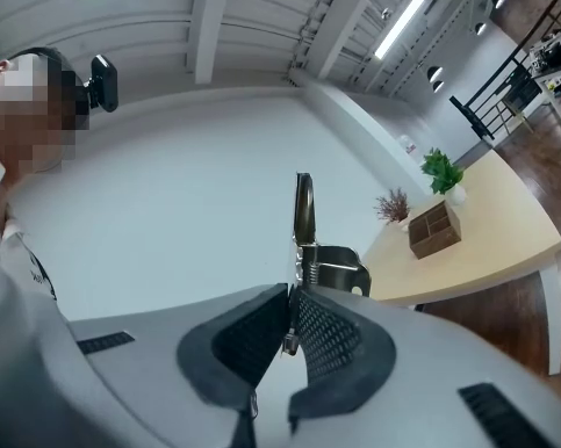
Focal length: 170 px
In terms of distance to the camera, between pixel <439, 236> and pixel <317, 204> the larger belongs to pixel <317, 204>.
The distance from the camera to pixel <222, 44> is 1.12 meters.
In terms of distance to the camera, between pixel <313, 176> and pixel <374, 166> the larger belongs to pixel <374, 166>.
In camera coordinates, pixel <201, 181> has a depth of 1.01 meters.
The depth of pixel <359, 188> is 1.51 meters.
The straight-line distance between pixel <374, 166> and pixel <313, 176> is 0.89 meters.
